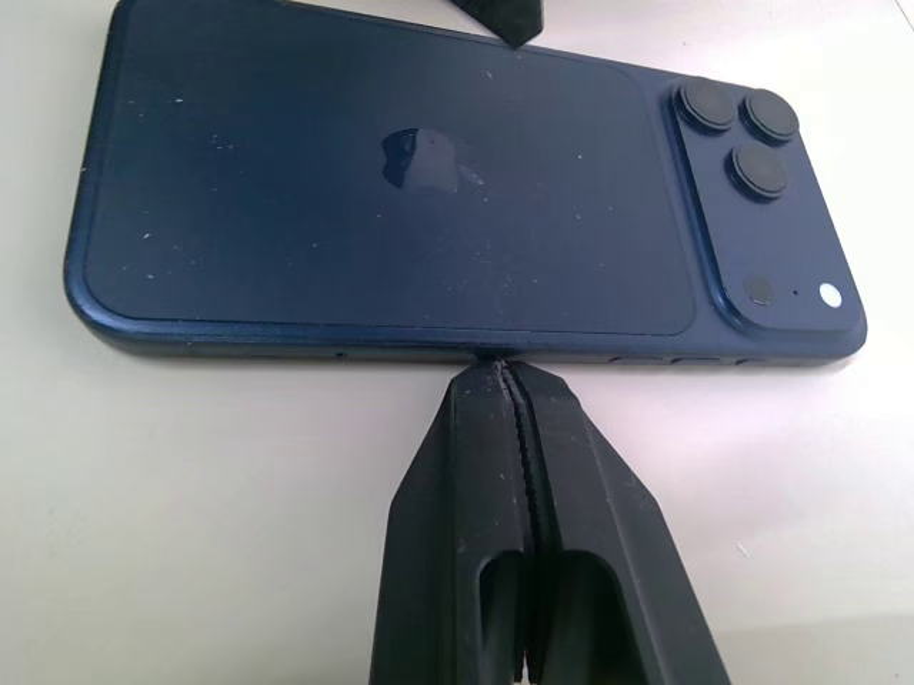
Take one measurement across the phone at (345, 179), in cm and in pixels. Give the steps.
Physical size ≈ 14.9 cm
Opposite edges: (83, 174), (819, 189)
Apparent size = sqrt((819 - 83)^2 + (189 - 174)^2) = 736 px
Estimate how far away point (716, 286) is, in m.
0.11
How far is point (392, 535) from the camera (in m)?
0.06
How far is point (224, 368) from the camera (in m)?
0.09
